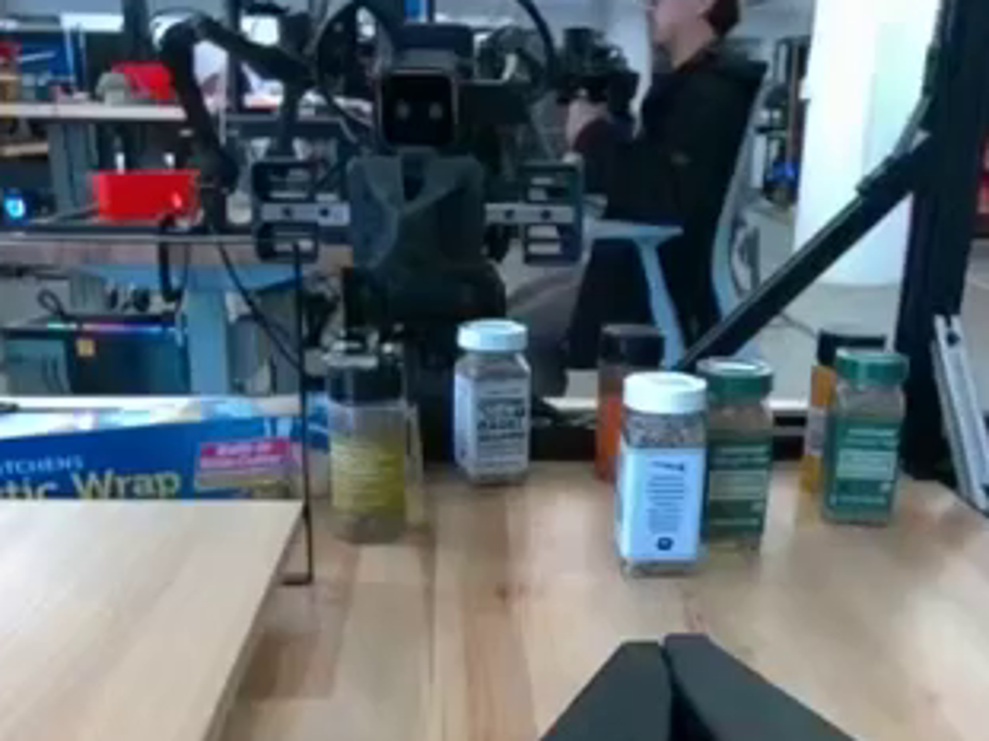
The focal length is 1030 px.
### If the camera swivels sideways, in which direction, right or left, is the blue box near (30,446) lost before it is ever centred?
right

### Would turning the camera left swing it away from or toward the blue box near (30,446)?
toward

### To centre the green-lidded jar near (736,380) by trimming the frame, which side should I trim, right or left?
left

